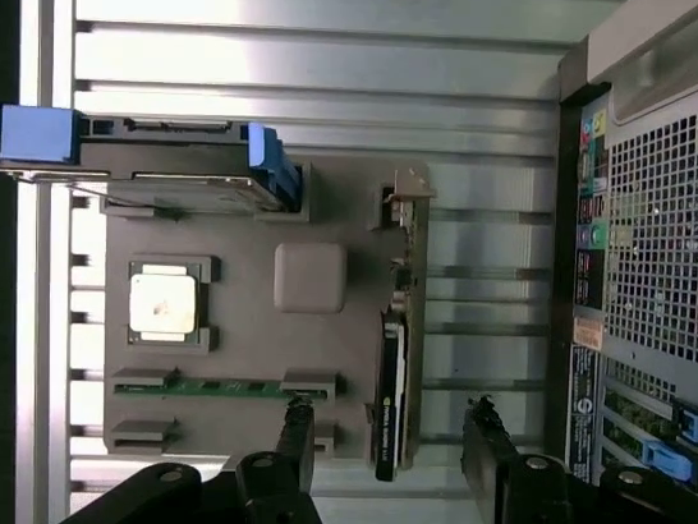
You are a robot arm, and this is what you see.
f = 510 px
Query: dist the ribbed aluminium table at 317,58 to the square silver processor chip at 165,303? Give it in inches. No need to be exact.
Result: About 8 in.
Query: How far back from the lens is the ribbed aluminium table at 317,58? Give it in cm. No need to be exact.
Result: About 35 cm.
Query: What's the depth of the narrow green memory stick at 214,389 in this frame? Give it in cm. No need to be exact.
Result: About 33 cm.
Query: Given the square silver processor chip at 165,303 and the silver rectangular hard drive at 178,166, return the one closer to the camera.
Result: The silver rectangular hard drive.
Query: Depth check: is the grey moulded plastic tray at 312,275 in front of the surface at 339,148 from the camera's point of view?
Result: Yes.
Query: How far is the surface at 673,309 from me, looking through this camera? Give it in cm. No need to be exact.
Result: About 23 cm.
